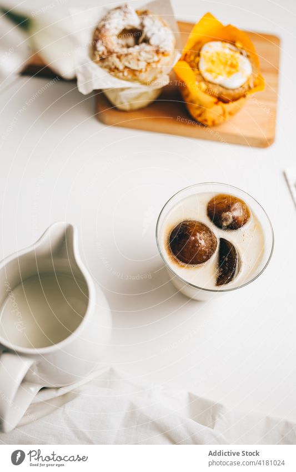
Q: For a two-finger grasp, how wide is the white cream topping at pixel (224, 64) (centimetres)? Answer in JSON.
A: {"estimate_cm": 4.6}
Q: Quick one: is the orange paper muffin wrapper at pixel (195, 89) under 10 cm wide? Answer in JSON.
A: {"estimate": true}
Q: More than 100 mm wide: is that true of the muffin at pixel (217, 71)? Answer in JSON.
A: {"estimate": false}
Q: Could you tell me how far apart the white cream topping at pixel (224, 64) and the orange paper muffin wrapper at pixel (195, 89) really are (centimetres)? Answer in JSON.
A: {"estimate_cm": 3.5}
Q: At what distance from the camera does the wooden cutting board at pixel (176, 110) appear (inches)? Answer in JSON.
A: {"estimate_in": 20.9}
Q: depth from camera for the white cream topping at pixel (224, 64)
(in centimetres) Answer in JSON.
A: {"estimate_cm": 51.6}
